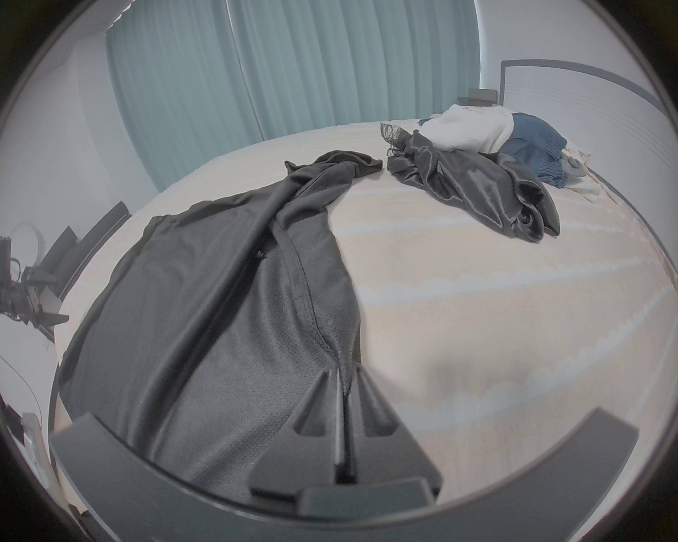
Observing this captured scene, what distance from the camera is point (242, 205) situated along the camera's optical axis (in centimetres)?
24.6

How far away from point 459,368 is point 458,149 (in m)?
0.271

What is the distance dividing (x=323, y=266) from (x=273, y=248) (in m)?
0.057

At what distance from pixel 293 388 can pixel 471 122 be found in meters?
0.354

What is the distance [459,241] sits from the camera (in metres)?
0.141

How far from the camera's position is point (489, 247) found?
13.1cm

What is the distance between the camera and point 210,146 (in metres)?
1.256

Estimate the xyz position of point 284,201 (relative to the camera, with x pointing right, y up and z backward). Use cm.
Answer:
(-5.7, 7.2, -17.8)

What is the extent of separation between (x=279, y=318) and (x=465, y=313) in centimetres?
11.9

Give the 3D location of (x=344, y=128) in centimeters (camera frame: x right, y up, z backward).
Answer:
(2.7, 68.7, -74.4)

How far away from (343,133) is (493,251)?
0.704 metres

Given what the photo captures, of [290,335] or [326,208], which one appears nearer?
[290,335]

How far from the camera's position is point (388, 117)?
106.0 cm

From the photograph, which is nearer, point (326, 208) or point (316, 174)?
point (326, 208)

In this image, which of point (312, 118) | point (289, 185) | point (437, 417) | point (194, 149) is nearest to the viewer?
point (437, 417)

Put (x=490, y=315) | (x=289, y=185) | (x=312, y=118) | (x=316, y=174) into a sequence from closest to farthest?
(x=490, y=315), (x=289, y=185), (x=316, y=174), (x=312, y=118)

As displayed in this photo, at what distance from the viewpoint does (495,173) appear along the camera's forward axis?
140mm

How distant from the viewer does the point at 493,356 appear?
0.257 feet

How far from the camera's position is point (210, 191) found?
375mm

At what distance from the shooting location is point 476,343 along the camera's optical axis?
0.086m

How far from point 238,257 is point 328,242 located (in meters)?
0.076

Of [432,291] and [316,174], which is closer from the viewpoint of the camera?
[432,291]

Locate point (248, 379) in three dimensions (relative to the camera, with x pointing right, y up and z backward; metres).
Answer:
(-0.052, -0.063, -0.089)
